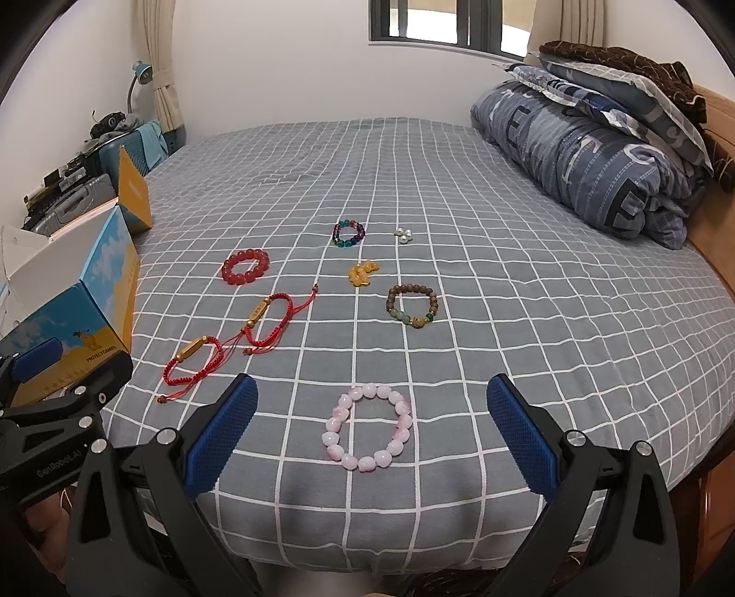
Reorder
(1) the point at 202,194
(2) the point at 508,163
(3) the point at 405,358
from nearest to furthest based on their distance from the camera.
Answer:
(3) the point at 405,358, (1) the point at 202,194, (2) the point at 508,163

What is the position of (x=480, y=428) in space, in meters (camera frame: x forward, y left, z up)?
(0.197, -0.083, -0.102)

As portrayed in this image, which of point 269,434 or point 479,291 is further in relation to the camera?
point 479,291

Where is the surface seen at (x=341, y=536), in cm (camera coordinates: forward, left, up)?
(13.7, 2.2, -15.6)

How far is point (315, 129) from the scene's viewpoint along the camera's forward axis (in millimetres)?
1001

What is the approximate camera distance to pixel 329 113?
1049 millimetres

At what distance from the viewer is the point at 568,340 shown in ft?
0.864

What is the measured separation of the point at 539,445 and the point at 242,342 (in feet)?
0.882

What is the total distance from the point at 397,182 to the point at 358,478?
0.633m

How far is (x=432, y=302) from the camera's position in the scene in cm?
30.5

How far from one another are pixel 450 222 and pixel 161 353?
46.7cm

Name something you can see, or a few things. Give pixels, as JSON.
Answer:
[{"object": "pink bracelet", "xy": [367, 429]}]

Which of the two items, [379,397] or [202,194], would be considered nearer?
[379,397]

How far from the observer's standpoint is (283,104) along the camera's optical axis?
1006 millimetres

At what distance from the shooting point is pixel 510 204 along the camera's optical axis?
0.559 metres

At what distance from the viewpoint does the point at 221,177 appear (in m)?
0.730

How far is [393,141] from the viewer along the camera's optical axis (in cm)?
90.1

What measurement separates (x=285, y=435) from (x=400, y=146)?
939mm
